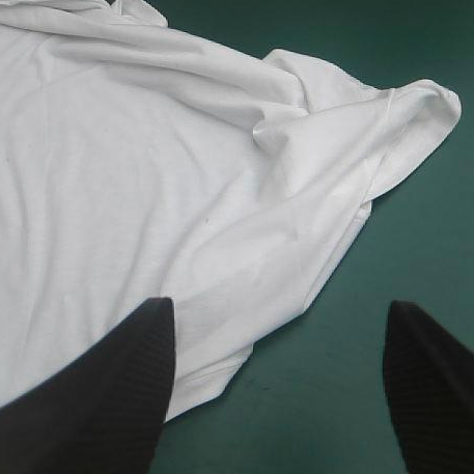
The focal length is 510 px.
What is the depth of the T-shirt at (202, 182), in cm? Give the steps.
True span ~ 35.0 cm
Endpoints: (202, 38), (202, 402)
Span in pixels = 402 - 38 = 364 px
Distance = focal length * true span / span in pixels = 510 * 35.0 / 364 = 49.0 cm
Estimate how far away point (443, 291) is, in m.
0.440
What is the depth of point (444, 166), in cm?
49.1
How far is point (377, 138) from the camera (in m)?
0.482
